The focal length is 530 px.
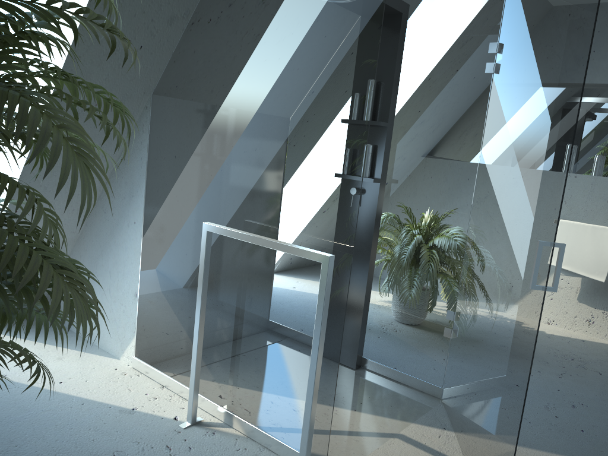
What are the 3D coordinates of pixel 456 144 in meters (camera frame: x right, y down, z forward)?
(0.75, -0.41, 2.59)

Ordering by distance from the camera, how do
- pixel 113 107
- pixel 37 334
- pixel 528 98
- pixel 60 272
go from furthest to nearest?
pixel 528 98, pixel 113 107, pixel 37 334, pixel 60 272

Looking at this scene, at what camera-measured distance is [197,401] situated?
7.24ft

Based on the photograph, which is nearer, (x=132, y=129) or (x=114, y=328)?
(x=132, y=129)

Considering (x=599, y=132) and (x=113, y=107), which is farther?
(x=599, y=132)

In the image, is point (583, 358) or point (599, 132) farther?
point (599, 132)

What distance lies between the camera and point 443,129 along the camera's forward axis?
2.63 metres

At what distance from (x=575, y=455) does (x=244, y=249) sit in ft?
5.60

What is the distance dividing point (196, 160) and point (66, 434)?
121 cm

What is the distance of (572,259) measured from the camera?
13.0 feet

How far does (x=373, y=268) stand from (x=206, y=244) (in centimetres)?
114

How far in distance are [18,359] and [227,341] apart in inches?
41.8

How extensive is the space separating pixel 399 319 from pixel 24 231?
2155mm

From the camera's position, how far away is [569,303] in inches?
164

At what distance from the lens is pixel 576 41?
157 cm

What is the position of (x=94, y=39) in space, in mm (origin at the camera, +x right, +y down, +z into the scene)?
(-832, -750, 2094)

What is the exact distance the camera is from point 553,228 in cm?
158

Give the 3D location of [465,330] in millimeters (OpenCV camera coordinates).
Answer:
(740, 470, 2416)

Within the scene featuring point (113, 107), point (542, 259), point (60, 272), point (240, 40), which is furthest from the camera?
point (240, 40)

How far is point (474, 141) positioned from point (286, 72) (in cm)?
108

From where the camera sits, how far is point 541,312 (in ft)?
5.25

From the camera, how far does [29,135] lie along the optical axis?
0.87 meters

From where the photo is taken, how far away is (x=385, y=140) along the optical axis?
2.77 meters
